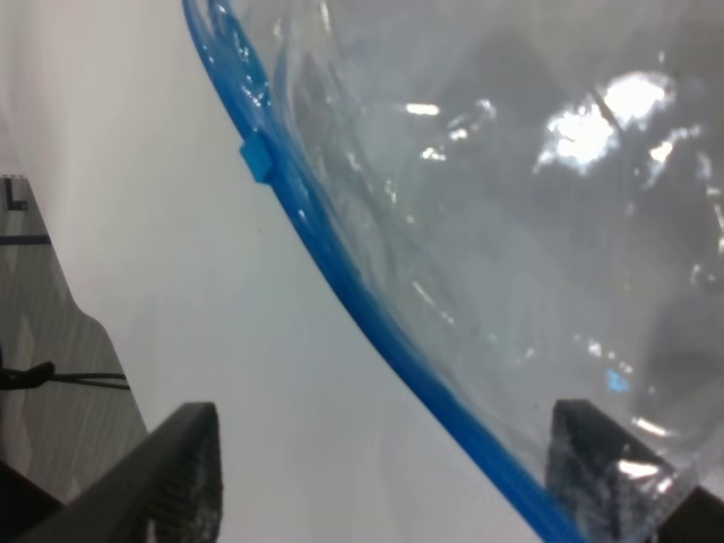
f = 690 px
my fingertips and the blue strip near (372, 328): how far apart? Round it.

From the fingertips, the distance to the blue strip near (372, 328) comes to 9 cm.

